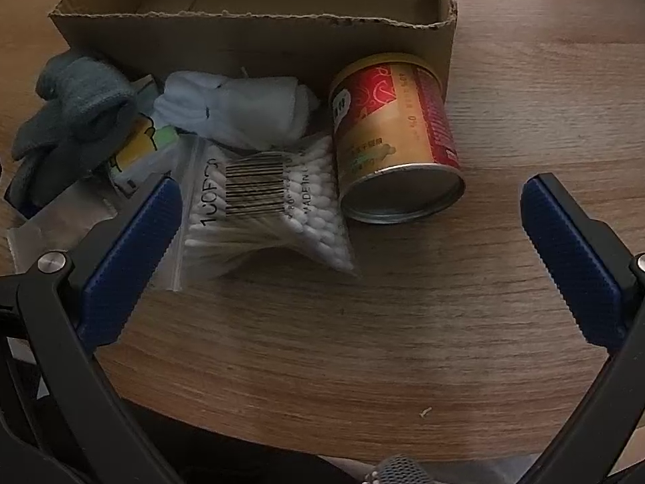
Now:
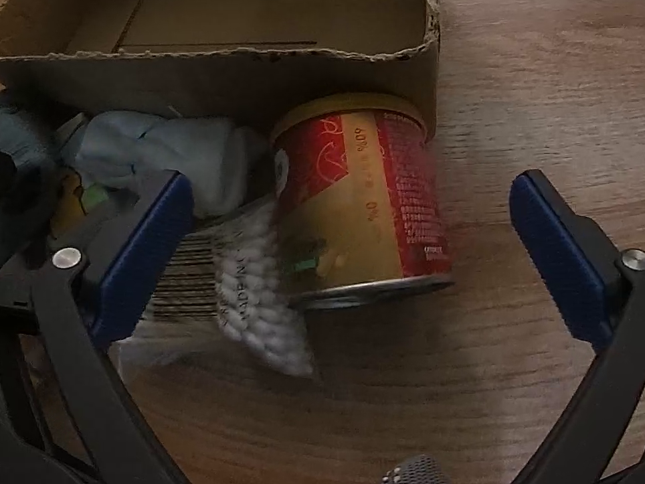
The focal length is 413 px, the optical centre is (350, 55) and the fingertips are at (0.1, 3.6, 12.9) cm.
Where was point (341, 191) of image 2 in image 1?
[391, 109]
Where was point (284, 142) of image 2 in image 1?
[345, 85]
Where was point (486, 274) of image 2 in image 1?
[482, 205]
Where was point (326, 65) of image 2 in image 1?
[382, 31]
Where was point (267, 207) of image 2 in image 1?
[325, 139]
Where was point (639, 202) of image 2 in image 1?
[599, 162]
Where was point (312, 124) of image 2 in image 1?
[368, 70]
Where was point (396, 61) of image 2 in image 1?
[429, 31]
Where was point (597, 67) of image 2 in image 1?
[568, 69]
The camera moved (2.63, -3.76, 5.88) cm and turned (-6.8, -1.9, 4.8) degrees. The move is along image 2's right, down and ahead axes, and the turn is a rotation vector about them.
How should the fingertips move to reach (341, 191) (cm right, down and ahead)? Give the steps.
Same point in image 1: (391, 109)
Lens distortion: small
With the camera's turn undone = (391, 109) rotated by (6.8, 1.9, -4.8) degrees = (407, 56)
Disparity in y = 56 − 191 = -135 px
Pixels from centre = 56 − 55 = 1 px
Depth = (focal length × move down − pixels from centre × move ahead) / disparity = (413 × (-3.76) − 1 × 5.88) / (-135) = (-1552.88 − 5.88) / (-135) = -1558.76 / (-135) = 11.5 cm
Right of the camera ≈ -0.3 cm
Down from the camera ≈ 4.0 cm
Offset = (right, down, depth) − fingertips = (-0.3, 4.0, 11.5) − (0.1, 3.6, 12.9) = (-0.4, 0.4, -1.4) cm
Is that point where the fingertips would close? yes
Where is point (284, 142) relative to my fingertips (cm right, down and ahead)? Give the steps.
Same point in image 1: (345, 85)
Lens distortion: small
With the camera's turn undone = (345, 85) rotated by (6.8, 1.9, -4.8) degrees = (359, 36)
Disparity in y = 36 − 142 = -106 px
Pixels from centre = 36 − 55 = -19 px
Depth = (focal length × move down − pixels from centre × move ahead) / disparity = (413 × (-3.76) − (-19) × 5.88) / (-106) = (-1552.88 − (-111.72)) / (-106) = -1441.16 / (-106) = 13.6 cm
Right of the camera = (x − centre x) × depth / focal length = (284 − 350) × 13.6 / 413 = -2.2 cm
Down from the camera = (y − centre y) × depth / focal length = (142 − 55) × 13.6 / 413 = 2.9 cm
Offset = (right, down, depth) − fingertips = (-2.2, 2.9, 13.6) − (0.1, 3.6, 12.9) = (-2.3, -0.7, 0.7) cm
Is that point where the fingertips would close? maybe
